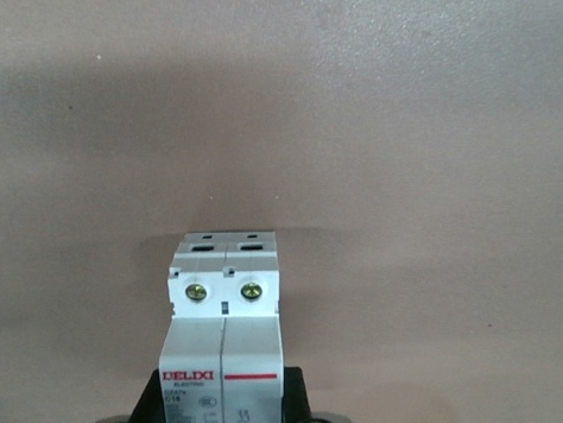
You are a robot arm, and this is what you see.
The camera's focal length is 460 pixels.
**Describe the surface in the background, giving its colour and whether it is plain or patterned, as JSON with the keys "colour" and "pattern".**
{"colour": "brownish grey", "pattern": "plain"}

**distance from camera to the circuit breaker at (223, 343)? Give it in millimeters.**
Roughly 138 millimeters

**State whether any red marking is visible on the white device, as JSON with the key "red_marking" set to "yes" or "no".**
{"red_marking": "yes"}

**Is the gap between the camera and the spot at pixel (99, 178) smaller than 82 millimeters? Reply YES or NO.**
NO

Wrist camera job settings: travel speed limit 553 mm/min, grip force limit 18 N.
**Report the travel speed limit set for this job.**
553 mm/min

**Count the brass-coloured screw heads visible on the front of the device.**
Two screw heads

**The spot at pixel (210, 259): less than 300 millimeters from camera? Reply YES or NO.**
YES

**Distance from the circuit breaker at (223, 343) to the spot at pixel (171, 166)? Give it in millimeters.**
Roughly 76 millimeters

